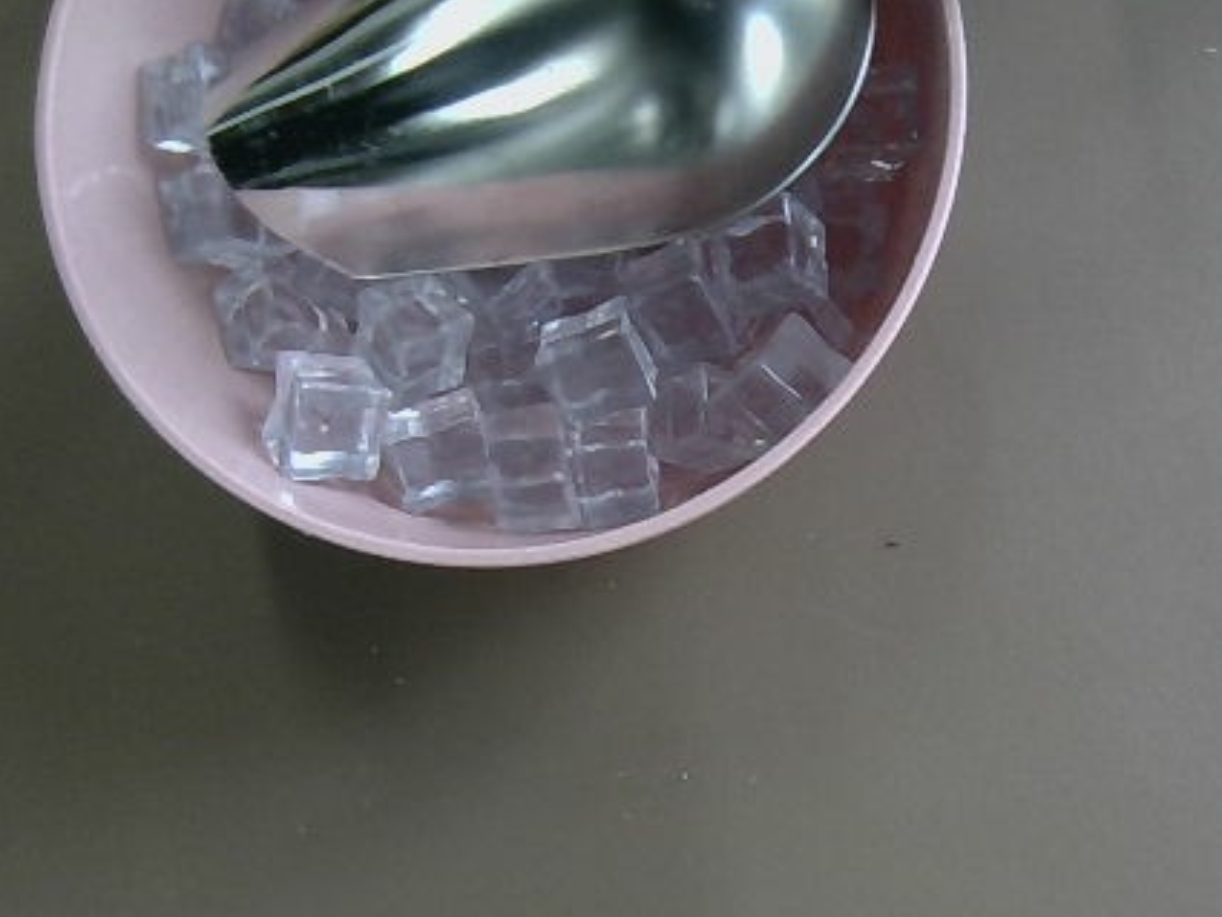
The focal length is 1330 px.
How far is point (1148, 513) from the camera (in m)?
0.36
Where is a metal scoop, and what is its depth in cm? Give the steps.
Location: (544, 76)
Edge pixels: (208, 125), (838, 125)
Span in the image = 838 - 208 = 630 px
Physical span ≈ 13.8 cm
Distance = focal length * physical span / span in the image = 1330 * 13.8 / 630 = 29.1 cm
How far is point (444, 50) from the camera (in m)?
0.27
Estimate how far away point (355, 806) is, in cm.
36.6
